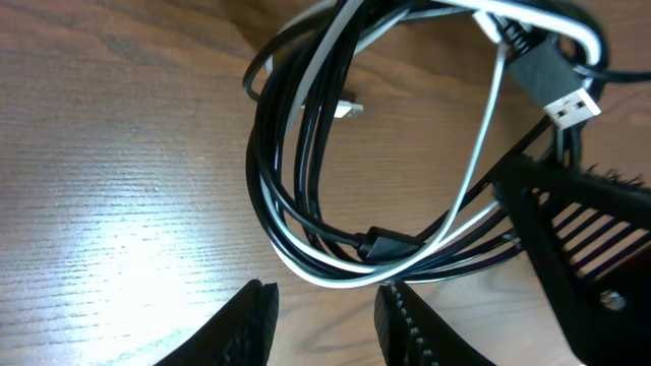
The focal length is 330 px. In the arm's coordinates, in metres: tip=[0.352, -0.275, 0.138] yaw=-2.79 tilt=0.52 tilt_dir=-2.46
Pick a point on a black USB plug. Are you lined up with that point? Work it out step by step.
Black USB plug: pixel (541, 70)
Spot straight below the gripper: (221, 176)
Offset right in the picture ≈ 0.083 m
Offset up in the picture ≈ 0.066 m
Picture right, in the arm's axes = (cos(yaw), sin(yaw)) = (cos(-2.79), sin(-2.79)) = (-0.939, -0.344)
Picture up, in the arm's axes = (-sin(yaw), cos(yaw)) = (0.344, -0.939)
Move = offset right × picture right + offset up × picture up = 0.083 × (-0.939, -0.344) + 0.066 × (0.344, -0.939) = (-0.055, -0.091) m
Goal = tip + move = (0.352, -0.275) + (-0.055, -0.091) = (0.297, -0.366) m
Length of the move = √((-0.055)² + (-0.091)²) = 0.106 m
Lined up (within 0.02 m)? 0.106 ≥ 0.02, so no
